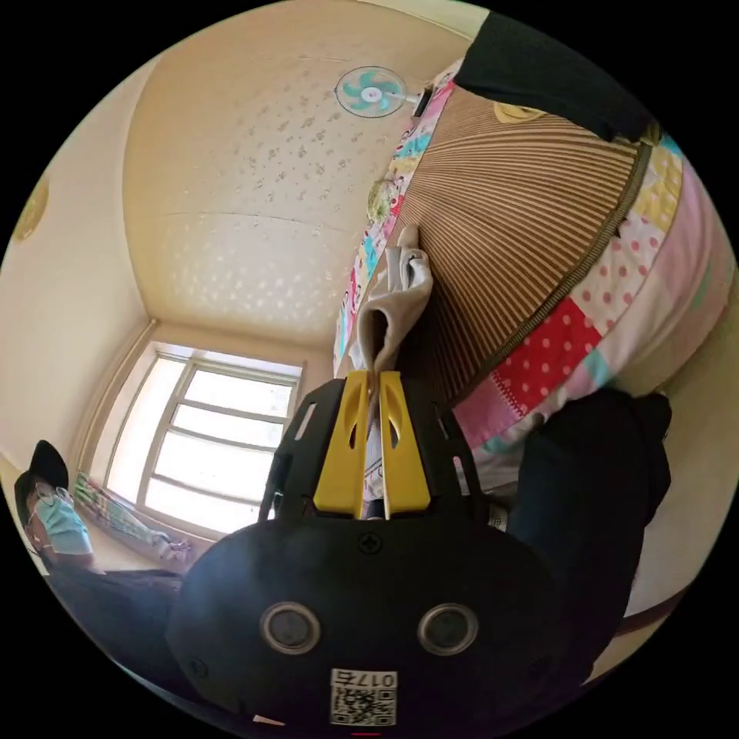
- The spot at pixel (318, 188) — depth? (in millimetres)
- About 1323 mm.
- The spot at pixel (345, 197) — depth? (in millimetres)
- About 1401 mm.
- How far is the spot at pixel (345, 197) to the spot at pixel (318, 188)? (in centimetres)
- About 23.5 cm.
